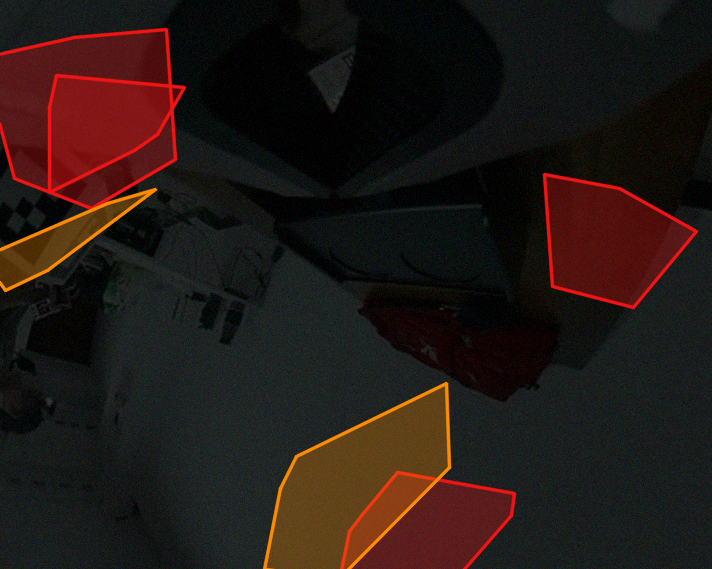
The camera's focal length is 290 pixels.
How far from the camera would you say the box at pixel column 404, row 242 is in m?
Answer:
approximately 0.282m
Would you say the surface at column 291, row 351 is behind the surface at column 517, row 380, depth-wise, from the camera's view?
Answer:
yes
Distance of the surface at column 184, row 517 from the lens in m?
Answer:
approximately 1.350m
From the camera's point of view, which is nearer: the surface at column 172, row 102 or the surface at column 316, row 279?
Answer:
the surface at column 172, row 102
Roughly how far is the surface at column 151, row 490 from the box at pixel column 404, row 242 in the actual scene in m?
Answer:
approximately 2.744m
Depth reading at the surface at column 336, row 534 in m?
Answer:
approximately 0.854m
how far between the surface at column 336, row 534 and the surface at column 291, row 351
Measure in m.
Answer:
approximately 0.828m
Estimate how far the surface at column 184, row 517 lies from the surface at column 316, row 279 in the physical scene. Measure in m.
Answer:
approximately 1.752m
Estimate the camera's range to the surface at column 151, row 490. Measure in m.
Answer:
approximately 1.688m
